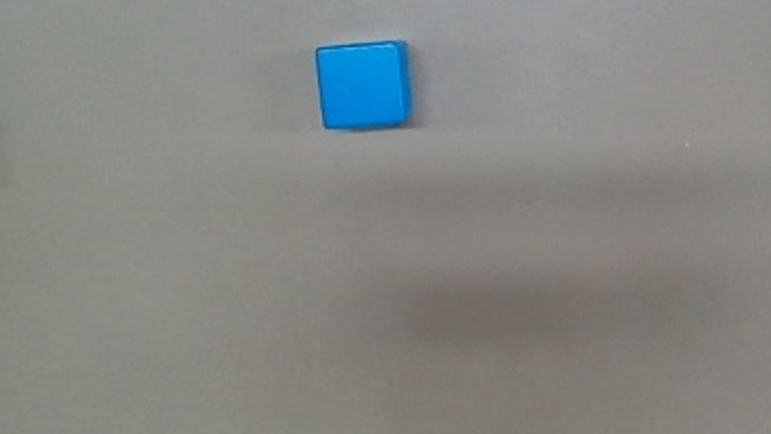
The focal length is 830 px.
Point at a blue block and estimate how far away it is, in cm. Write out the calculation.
Location: (361, 78)
Opposite edges: (320, 89), (408, 82)
Span in the image = sqrt((408 - 320)**2 + (89 - 82)**2) = 88 px
Actual span ~ 5.3 cm
Distance from the camera = focal length * actual span / span in the image = 830 * 5.3 / 88 = 50.0 cm
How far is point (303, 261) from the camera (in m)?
0.566
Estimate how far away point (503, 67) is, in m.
0.543
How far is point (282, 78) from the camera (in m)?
0.545
